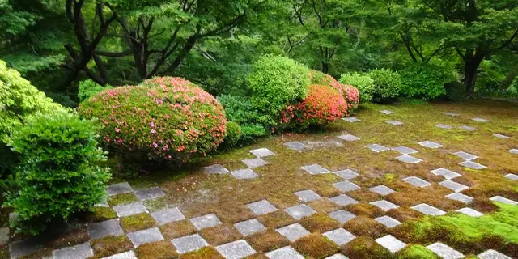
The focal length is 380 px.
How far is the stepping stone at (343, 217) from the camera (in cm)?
411.5
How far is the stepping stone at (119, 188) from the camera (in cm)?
465.2
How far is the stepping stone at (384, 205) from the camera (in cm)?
438.7
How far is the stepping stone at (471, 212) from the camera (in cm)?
421.5
